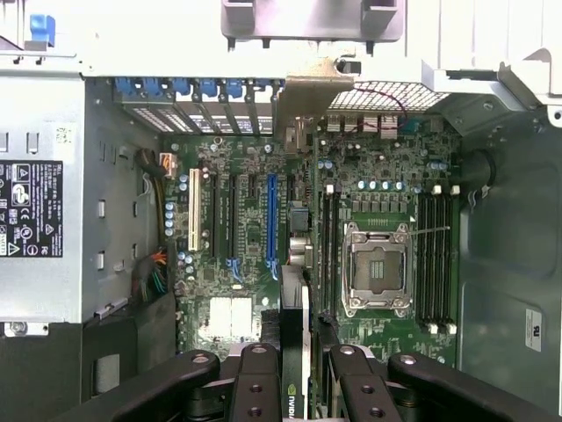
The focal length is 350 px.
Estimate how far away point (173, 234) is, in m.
0.368
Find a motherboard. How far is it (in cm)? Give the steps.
Pixel: (363, 204)
Opposite edges: (167, 236), (458, 241)
Size in pixels = sqrt((458 - 167)**2 + (241 - 236)**2) = 291 px
Actual size ~ 31.6 cm
Distance from the camera = focal length * actual size / size in pixels = 350 * 31.6 / 291 = 38.0 cm
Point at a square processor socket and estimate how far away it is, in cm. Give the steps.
Pixel: (378, 259)
Opposite edges: (376, 232), (376, 309)
Size in pixels = 309 - 232 = 77 px
Actual size ~ 8.3 cm
Distance from the camera = focal length * actual size / size in pixels = 350 * 8.3 / 77 = 37.7 cm
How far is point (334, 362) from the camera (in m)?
0.102
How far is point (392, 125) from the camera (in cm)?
34.7
